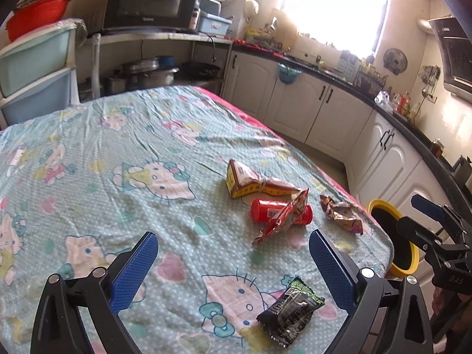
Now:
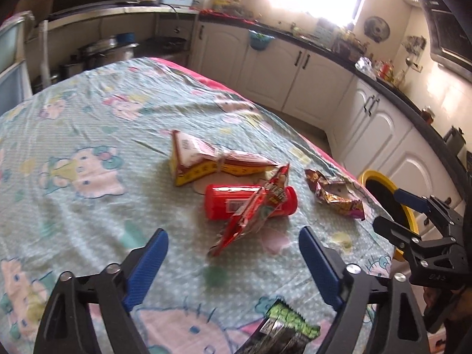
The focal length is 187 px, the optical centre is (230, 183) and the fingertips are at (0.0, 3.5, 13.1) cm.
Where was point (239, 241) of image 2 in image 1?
[273, 237]
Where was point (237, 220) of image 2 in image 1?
[274, 221]
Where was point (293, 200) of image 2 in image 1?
[310, 214]
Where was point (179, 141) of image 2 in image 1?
[236, 168]
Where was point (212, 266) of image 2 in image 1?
[255, 251]
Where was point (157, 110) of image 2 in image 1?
[211, 140]
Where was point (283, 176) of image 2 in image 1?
[304, 196]
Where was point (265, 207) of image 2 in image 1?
[292, 215]
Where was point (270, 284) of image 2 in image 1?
[291, 267]
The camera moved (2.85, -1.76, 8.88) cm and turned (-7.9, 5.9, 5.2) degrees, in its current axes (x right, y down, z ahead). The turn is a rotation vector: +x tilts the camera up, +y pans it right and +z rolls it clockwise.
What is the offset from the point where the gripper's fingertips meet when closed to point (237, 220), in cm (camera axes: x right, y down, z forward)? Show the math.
In image 1: (274, 221)
Lens distortion: small
Without the rotation = (274, 221) rotated by (7.9, -5.9, -5.2) degrees = (256, 191)
Disparity in y = 191 - 220 = -29 px
Pixels from centre = 191 - 183 = 8 px
Depth = (focal length · move down - pixels from centre · move ahead) / disparity = (187 · (-1.76) - 8 · 8.88) / (-29) = (-329.12 - 71.04) / (-29) = -400.16 / (-29) = 13.8 cm
Right of the camera = (x - centre x) · depth / focal length = (237 - 230) · 13.8 / 187 = 0.5 cm
Down from the camera = (y - centre y) · depth / focal length = (220 - 183) · 13.8 / 187 = 2.7 cm
From the fingertips = (right, down, depth) - fingertips = (0.5, 2.7, 13.8) - (0.0, 3.5, 13.1) = (0.5, -0.8, 0.7) cm
If I closed now, would that point be between the fingertips? maybe
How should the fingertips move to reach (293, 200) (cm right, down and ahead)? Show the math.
In image 1: (310, 214)
Lens distortion: too large to triangulate
Depth ≈ 18.2 cm
Right of the camera ≈ 6.4 cm
Down from the camera ≈ 1.7 cm
From the fingertips = (right, down, depth) - fingertips = (6.4, 1.7, 18.2) - (0.0, 3.5, 13.1) = (6.4, -1.8, 5.1) cm
If I closed now, would that point be between the fingertips? no
